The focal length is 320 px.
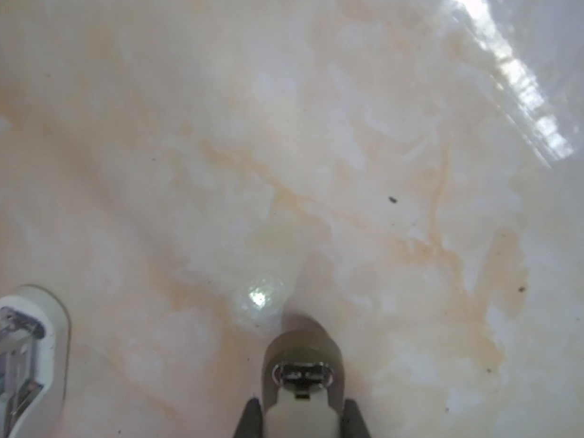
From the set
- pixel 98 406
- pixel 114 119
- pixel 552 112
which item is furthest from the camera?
pixel 98 406

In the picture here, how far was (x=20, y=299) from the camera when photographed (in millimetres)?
125

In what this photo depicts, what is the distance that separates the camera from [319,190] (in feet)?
0.33

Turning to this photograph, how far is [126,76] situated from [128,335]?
0.305 feet

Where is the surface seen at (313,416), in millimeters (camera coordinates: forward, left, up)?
(76, -5, -46)

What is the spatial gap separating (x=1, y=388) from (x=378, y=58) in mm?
175

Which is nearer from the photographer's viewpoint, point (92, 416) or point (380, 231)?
point (380, 231)

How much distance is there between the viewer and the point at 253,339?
12.2 cm

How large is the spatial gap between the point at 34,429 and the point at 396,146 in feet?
0.59

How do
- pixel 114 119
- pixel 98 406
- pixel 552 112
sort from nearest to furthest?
pixel 552 112 → pixel 114 119 → pixel 98 406

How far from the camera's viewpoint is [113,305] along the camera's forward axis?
12.8cm

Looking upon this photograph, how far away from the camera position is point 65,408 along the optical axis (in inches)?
6.01

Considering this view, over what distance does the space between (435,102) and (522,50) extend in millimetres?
23

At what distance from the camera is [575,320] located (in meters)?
0.10

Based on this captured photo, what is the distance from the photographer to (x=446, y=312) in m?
0.11

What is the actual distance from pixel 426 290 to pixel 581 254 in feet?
0.15

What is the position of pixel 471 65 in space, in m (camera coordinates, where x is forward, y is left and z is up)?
(0.085, -0.047, 0.038)

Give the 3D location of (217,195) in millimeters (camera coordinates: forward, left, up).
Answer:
(107, 25, 7)

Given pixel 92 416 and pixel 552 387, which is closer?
pixel 552 387

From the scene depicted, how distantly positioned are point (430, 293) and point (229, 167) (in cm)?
7.7

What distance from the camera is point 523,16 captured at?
0.08 metres

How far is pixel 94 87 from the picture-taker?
0.10 meters

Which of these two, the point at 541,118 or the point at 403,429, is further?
the point at 403,429
